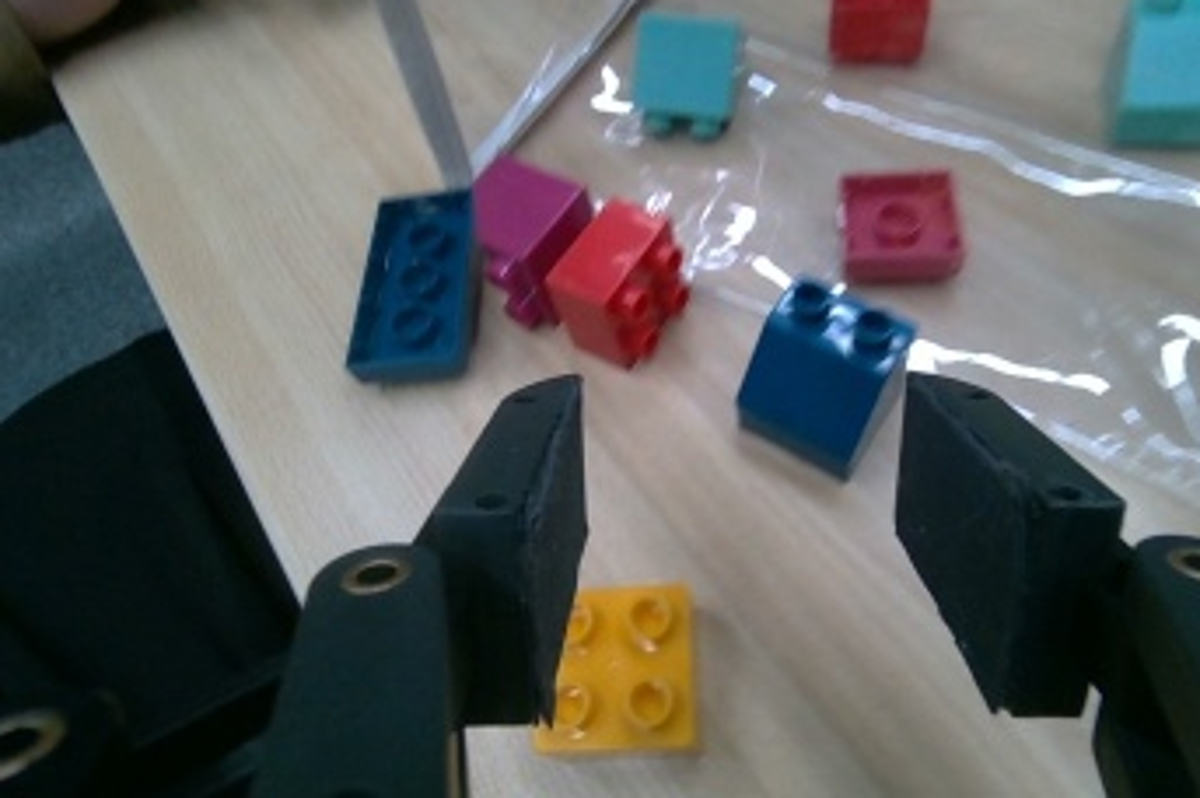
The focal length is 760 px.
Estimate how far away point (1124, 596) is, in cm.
6.9
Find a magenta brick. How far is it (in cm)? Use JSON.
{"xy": [537, 211], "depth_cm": 20.4}
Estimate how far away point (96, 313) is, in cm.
115.3
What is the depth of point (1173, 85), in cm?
21.4
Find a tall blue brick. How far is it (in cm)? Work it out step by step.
Pixel: (823, 379)
Edge pixels: (787, 450), (861, 303)
Size in pixels = sqrt((861 - 787)**2 + (450 - 303)**2) = 165 px
Actual size ~ 4.0 cm
Depth = focal length * actual size / size in pixels = 760 * 4.0 / 165 = 18.4 cm
